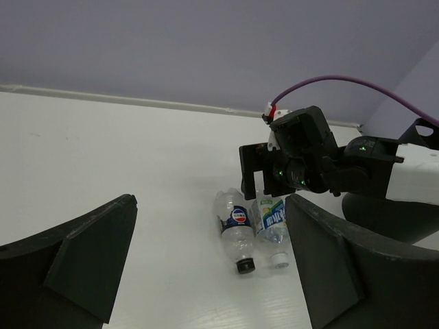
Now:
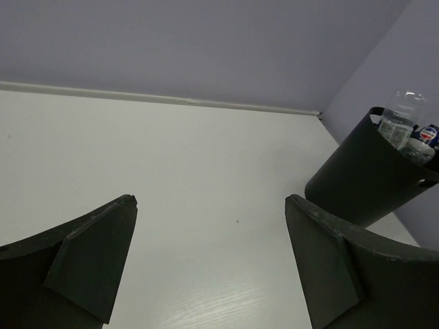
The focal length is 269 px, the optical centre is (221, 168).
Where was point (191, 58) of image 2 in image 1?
[230, 69]
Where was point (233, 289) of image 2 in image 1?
[265, 296]
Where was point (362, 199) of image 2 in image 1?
[405, 214]
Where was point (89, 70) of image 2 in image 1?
[136, 81]
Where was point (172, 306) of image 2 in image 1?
[204, 306]
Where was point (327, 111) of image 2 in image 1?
[368, 123]
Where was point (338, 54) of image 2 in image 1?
[381, 65]
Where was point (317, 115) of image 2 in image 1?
[358, 127]
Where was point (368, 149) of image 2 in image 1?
hidden
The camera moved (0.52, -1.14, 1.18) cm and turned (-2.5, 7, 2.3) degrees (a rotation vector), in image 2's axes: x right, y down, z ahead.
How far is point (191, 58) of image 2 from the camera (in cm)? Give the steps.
In image 1: (230, 69)
Lens distortion: small
Without the rotation = (230, 69) rotated by (2.5, -7, -2.3) degrees = (193, 55)
Shift in y = 55 − 58 = -3 px, too small to triangulate
Depth ≈ 70.2 cm
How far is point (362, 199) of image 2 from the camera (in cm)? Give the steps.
In image 1: (405, 214)
Lens distortion: small
Without the rotation = (405, 214) rotated by (2.5, -7, -2.3) degrees = (361, 193)
Shift in y = 193 − 199 = -6 px, too small to triangulate
Depth ≈ 55.7 cm
